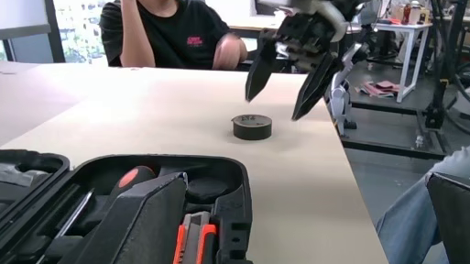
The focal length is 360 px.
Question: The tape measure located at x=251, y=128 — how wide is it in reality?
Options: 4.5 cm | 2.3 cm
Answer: 4.5 cm

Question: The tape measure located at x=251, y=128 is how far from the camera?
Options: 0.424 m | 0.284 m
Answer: 0.424 m

